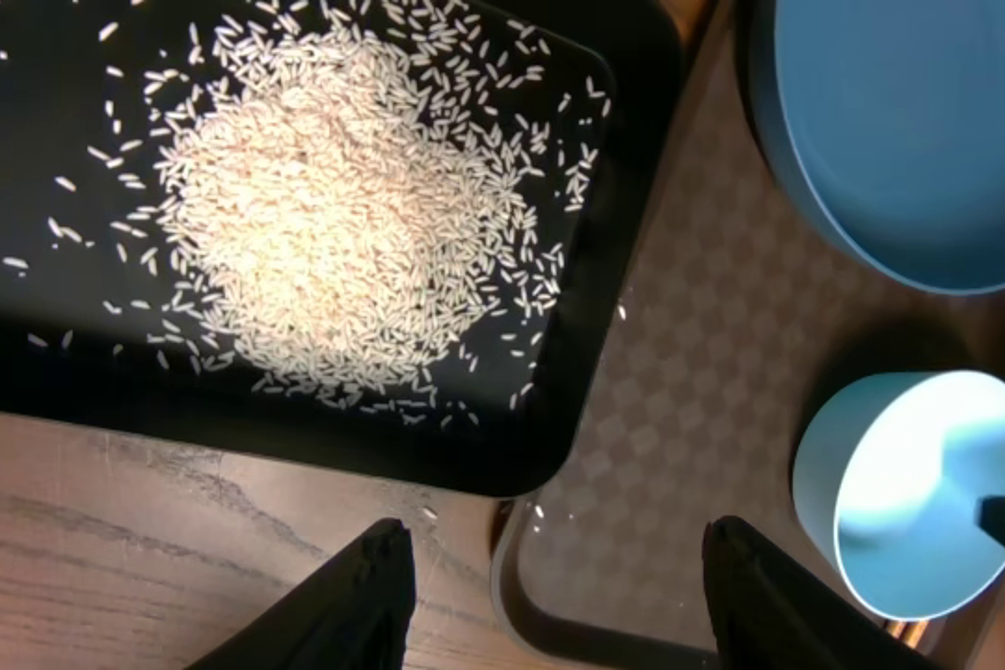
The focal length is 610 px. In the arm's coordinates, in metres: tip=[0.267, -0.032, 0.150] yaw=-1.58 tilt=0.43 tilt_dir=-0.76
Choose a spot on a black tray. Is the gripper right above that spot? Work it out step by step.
Black tray: at (75, 388)
Spot straight below the gripper: (433, 364)
Offset right in the picture ≈ -0.122 m
Offset up in the picture ≈ -0.001 m
Picture right, in the arm's axes = (cos(yaw), sin(yaw)) = (cos(-1.58), sin(-1.58)) = (-0.009, -1.000)
Picture up, in the arm's axes = (-sin(yaw), cos(yaw)) = (1.000, -0.009)
Move = offset right × picture right + offset up × picture up = -0.122 × (-0.009, -1.000) + (-0.001) × (1.000, -0.009) = (0.000, 0.122) m
Goal = tip + move = (0.267, -0.032) + (0.000, 0.122) = (0.267, 0.090) m
Distance to move = √(0.000² + 0.122²) = 0.122 m
Lined up (within 0.02 m)? 0.122 ≥ 0.02, so no
